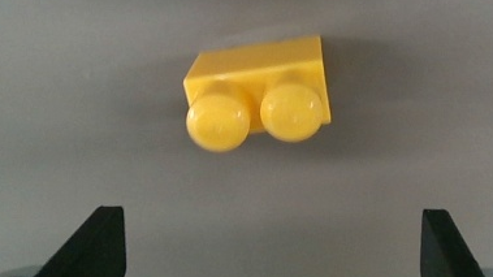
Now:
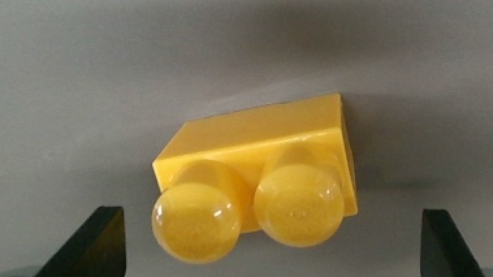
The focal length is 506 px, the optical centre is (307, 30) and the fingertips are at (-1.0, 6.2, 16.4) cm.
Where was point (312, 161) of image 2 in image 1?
[301, 82]
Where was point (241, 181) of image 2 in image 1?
[249, 95]
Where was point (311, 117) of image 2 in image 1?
[299, 52]
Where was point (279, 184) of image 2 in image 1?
[277, 98]
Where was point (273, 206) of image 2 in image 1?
[273, 113]
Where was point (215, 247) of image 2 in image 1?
[231, 139]
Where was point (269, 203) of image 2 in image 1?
[271, 111]
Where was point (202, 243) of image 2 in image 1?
[222, 136]
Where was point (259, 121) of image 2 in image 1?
[260, 53]
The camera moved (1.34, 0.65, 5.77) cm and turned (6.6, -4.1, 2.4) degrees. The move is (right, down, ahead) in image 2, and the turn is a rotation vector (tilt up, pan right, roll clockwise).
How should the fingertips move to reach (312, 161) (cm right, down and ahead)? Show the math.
Same point in image 1: (301, 82)
Lens distortion: small
Without the rotation = (301, 82) rotated by (-6.6, 4.1, -2.4) degrees = (341, 141)
Disparity in x = 341 - 312 = 29 px
Pixels from centre = 341 - 307 = 34 px
Depth = (focal length · move right - pixels from centre · move ahead) / disparity = (506 · 1.34 - 34 · 5.77) / 29 = (678.04 - 196.18) / 29 = 481.86 / 29 = 16.6 cm
Right of the camera = (x - centre x) · depth / focal length = (312 - 307) · 16.6 / 506 = 0.2 cm
Down from the camera = (y - centre y) · depth / focal length = (161 - 30) · 16.6 / 506 = 4.3 cm
Offset = (right, down, depth) - fingertips = (0.2, 4.3, 16.6) - (-1.0, 6.2, 16.4) = (1.2, -1.9, 0.2) cm
If I closed now, would that point be between the fingertips? no
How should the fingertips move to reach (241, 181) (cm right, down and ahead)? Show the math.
Same point in image 1: (249, 95)
Lens distortion: small
Without the rotation = (249, 95) rotated by (-6.6, 4.1, -2.4) degrees = (289, 157)
Disparity in x = 289 - 241 = 48 px
Pixels from centre = 289 - 307 = -18 px
Depth = (focal length · move right - pixels from centre · move ahead) / disparity = (506 · 1.34 - (-18) · 5.77) / 48 = (678.04 - (-103.86)) / 48 = 781.9 / 48 = 16.3 cm
Right of the camera = (x - centre x) · depth / focal length = (241 - 307) · 16.3 / 506 = -2.1 cm
Down from the camera = (y - centre y) · depth / focal length = (181 - 30) · 16.3 / 506 = 4.9 cm
Offset = (right, down, depth) - fingertips = (-2.1, 4.9, 16.3) - (-1.0, 6.2, 16.4) = (-1.1, -1.3, -0.1) cm
If I closed now, would that point be between the fingertips? maybe
